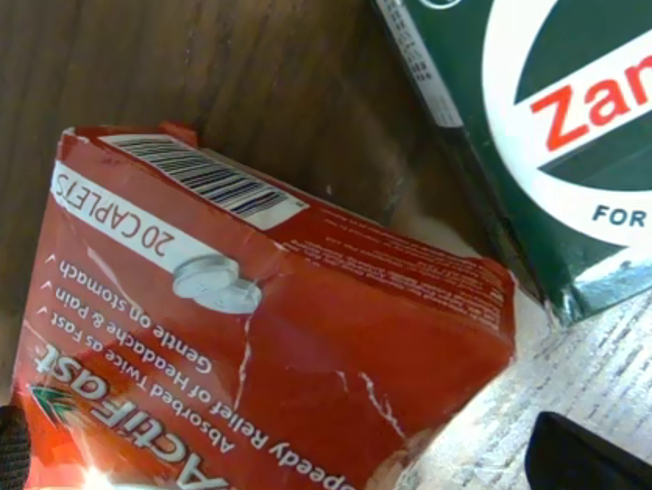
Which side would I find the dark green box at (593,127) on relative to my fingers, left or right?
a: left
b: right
b
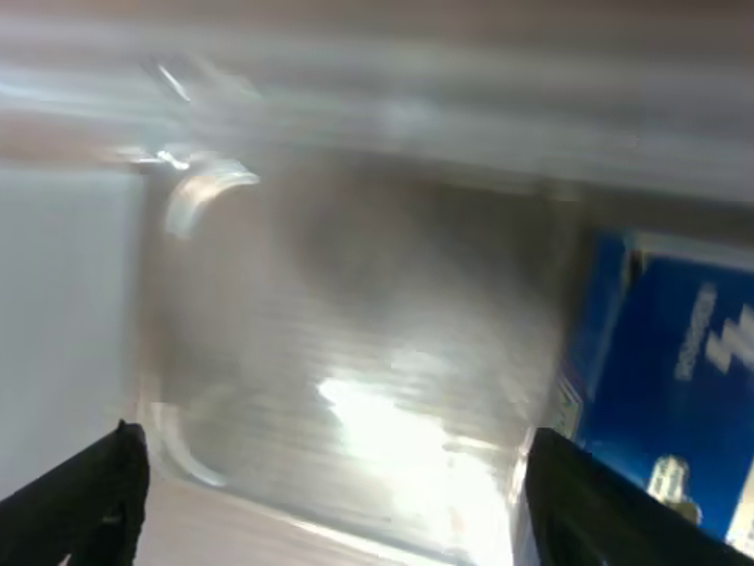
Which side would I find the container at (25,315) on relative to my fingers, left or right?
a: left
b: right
a
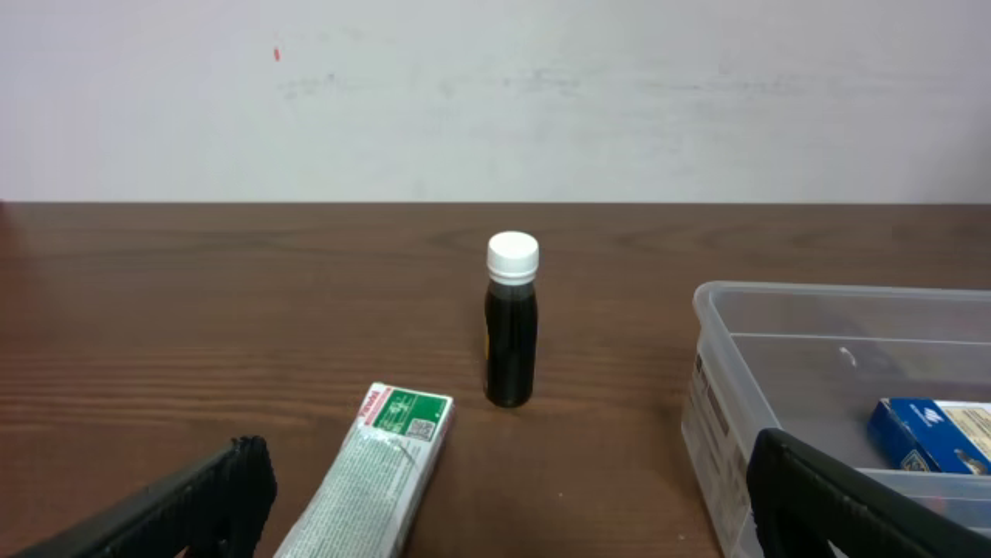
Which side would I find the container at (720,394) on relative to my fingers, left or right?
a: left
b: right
b
